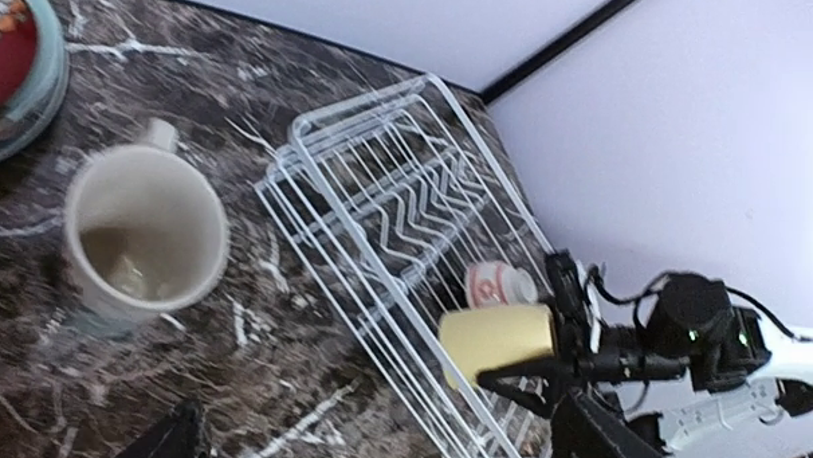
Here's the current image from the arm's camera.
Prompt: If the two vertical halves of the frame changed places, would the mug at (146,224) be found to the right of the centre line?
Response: yes

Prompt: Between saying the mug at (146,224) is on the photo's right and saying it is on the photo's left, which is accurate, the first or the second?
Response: the second

